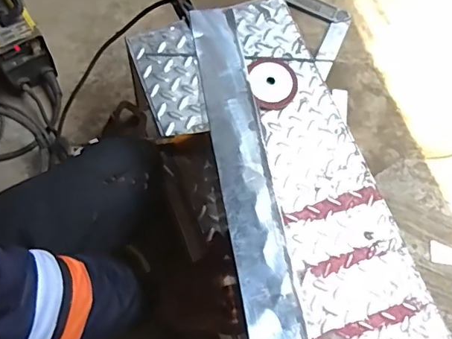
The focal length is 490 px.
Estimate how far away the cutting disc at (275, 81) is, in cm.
83.6
